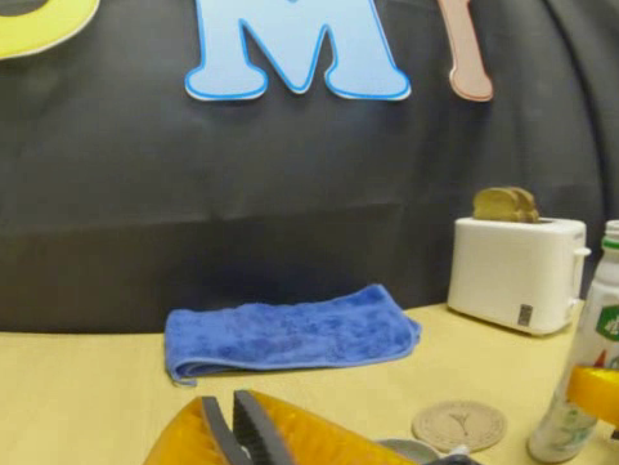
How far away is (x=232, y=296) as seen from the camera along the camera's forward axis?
0.624m

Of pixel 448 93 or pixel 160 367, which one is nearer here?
pixel 160 367

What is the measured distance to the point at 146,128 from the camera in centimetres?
53.6

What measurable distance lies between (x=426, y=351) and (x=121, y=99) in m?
0.599

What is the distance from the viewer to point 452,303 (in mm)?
704

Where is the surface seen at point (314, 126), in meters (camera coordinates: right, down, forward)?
(0.017, -0.184, 0.632)

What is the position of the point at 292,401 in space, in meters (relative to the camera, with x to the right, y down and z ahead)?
(-0.002, 0.203, 0.413)

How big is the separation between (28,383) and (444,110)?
828mm

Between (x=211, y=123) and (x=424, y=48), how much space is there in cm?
46.2

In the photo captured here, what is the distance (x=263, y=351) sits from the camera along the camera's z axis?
1.615 feet

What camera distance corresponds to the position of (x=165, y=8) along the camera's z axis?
21.11 inches

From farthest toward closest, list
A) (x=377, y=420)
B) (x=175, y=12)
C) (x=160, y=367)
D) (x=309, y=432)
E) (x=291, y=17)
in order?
(x=291, y=17) > (x=175, y=12) > (x=160, y=367) > (x=377, y=420) > (x=309, y=432)

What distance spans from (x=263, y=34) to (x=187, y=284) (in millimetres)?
466

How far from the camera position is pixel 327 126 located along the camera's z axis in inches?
25.19

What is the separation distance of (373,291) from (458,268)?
0.541 feet

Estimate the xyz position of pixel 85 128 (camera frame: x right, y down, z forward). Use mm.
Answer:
(-311, -175, 501)

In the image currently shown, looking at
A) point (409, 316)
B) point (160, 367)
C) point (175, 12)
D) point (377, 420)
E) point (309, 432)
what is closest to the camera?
point (309, 432)

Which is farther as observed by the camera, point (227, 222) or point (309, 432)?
point (227, 222)

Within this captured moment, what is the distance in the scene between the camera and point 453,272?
27.84 inches

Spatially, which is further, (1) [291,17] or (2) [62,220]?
(1) [291,17]

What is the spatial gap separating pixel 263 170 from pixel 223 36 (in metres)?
0.248

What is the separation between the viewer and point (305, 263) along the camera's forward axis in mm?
656

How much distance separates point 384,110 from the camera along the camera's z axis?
675mm
